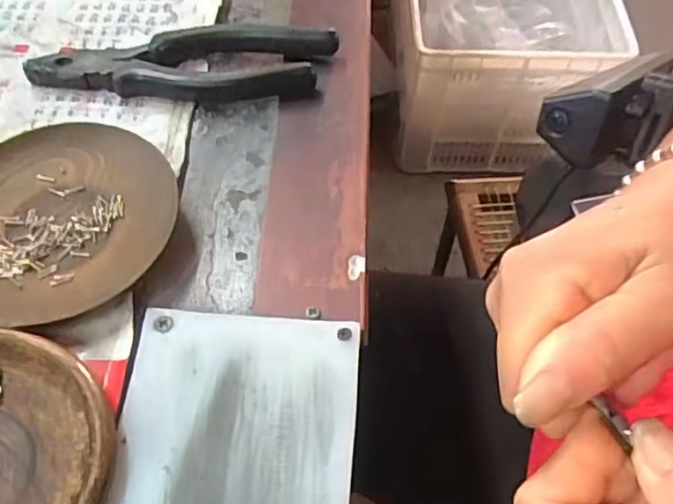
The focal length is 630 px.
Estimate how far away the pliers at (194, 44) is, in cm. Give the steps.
Edge pixels: (26, 61), (330, 59)
Real span across the line of sight ≈ 17.1 cm
Span in pixels = √((330 − 26)² + (61 − 59)²) = 304 px
Depth = focal length × real span ÷ span in pixels = 630 × 17.1 ÷ 304 = 35.4 cm
